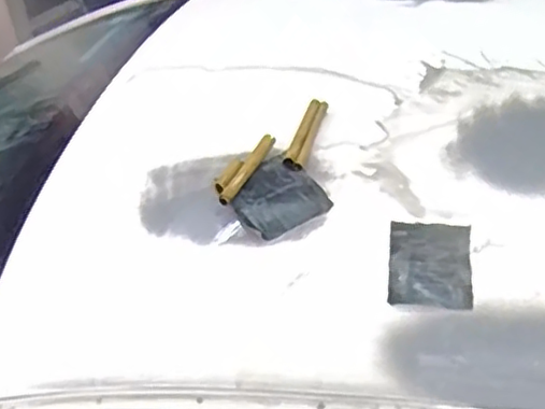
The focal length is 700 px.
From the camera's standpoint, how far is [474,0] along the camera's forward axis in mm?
1221

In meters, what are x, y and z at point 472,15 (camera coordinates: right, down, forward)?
(0.339, -0.320, 1.178)

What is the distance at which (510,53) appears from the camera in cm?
107.8

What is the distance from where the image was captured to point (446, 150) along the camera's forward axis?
36.24 inches

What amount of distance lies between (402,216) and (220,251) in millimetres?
224

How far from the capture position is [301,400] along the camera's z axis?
72.0cm

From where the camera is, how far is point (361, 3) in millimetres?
1244

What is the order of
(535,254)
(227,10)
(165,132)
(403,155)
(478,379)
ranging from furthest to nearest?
1. (227,10)
2. (165,132)
3. (403,155)
4. (535,254)
5. (478,379)

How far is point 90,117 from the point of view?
112.0 cm

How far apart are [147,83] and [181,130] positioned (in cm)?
18.1

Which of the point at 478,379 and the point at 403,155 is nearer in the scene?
the point at 478,379

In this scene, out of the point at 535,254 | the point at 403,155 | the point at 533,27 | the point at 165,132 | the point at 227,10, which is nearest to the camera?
the point at 535,254

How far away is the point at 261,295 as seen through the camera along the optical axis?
0.803 m

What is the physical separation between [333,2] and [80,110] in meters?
0.483

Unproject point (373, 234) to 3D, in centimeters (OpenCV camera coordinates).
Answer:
(12.0, 3.5, 82.9)

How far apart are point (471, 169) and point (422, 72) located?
0.227 metres

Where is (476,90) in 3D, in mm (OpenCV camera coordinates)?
(294, -164, 999)

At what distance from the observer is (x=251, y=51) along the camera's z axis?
1.214m

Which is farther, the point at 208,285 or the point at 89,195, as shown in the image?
the point at 89,195

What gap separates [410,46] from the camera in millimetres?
1138

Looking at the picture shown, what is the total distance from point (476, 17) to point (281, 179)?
506 millimetres

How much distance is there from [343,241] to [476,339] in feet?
0.630

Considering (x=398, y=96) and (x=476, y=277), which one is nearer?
(x=476, y=277)
